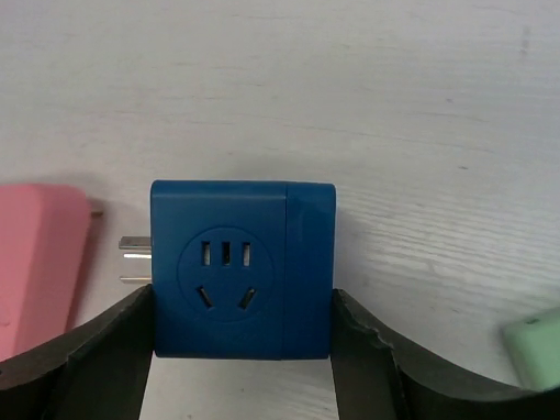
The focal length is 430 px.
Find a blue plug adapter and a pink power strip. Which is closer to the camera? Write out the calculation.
Blue plug adapter: pixel (243, 250), depth ≈ 13.4 cm
Pink power strip: pixel (1, 277), depth ≈ 21.9 cm
Comparison: 13.4 < 21.9
Closer: blue plug adapter
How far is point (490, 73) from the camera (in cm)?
19.4
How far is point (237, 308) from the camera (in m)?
0.135
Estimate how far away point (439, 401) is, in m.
0.058
